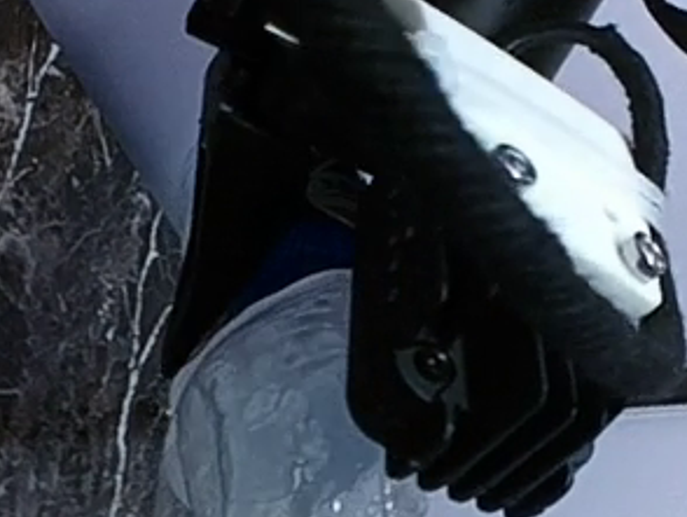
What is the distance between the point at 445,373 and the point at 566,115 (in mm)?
49

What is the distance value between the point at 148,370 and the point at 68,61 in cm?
22.7

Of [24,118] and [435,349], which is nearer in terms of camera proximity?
[435,349]

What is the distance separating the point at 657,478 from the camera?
2.412 feet

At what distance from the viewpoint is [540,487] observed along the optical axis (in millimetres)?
102

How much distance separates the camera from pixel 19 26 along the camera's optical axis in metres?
0.466

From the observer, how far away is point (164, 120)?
1.977ft

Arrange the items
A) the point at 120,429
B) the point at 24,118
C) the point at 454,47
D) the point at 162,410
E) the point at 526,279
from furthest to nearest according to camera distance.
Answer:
the point at 162,410
the point at 120,429
the point at 24,118
the point at 454,47
the point at 526,279

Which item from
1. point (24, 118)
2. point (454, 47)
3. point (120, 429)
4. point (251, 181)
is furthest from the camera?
point (120, 429)

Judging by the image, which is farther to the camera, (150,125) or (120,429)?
(150,125)

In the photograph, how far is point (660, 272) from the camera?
10.5cm

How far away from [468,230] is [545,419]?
25 mm

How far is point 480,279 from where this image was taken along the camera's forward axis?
95mm

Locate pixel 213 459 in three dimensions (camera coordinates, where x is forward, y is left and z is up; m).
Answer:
(0.116, 0.019, -0.030)

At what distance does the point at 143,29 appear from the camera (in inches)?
21.30

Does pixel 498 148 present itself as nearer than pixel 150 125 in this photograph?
Yes

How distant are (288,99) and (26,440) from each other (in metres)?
0.352

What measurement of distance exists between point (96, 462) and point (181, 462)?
1.327ft

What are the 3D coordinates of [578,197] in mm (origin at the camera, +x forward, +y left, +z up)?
(104, -31, 9)

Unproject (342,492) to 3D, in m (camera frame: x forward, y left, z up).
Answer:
(0.107, 0.000, -0.032)

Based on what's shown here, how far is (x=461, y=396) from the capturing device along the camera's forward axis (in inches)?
3.71

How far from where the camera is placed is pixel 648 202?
115mm
